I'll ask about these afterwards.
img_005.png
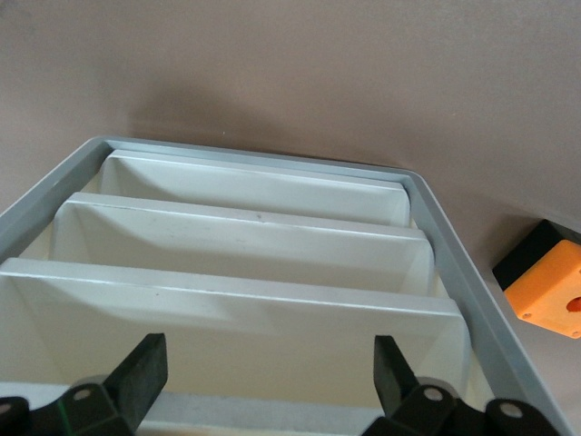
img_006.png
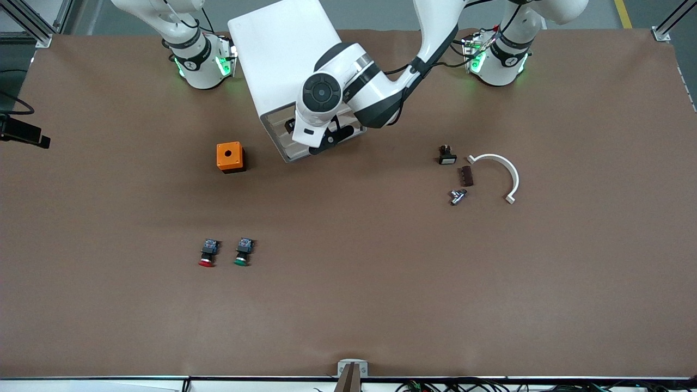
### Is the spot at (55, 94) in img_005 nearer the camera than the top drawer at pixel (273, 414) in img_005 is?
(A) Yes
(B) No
B

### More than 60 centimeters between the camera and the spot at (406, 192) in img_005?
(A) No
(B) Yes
A

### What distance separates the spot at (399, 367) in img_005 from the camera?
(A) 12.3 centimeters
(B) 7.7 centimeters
A

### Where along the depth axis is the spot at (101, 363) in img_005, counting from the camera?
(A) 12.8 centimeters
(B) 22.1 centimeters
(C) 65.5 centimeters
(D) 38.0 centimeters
B

